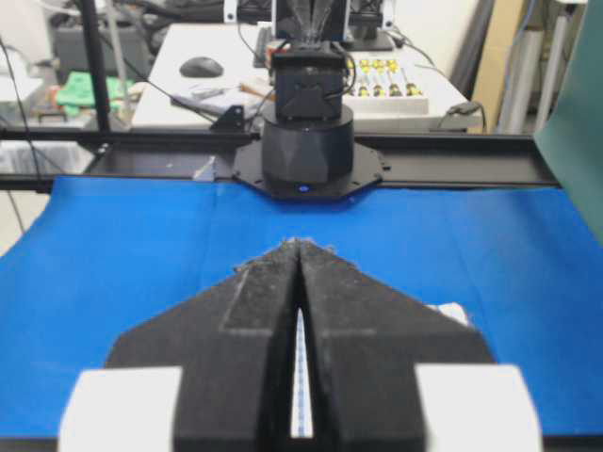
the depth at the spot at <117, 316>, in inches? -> 22.3 inches.
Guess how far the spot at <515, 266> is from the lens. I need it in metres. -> 0.678 metres.
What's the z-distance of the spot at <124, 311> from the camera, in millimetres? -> 574 millimetres.
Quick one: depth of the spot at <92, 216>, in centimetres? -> 71.9 centimetres.
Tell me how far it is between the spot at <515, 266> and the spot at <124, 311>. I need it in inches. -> 16.5 inches.
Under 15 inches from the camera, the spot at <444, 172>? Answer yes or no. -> No.
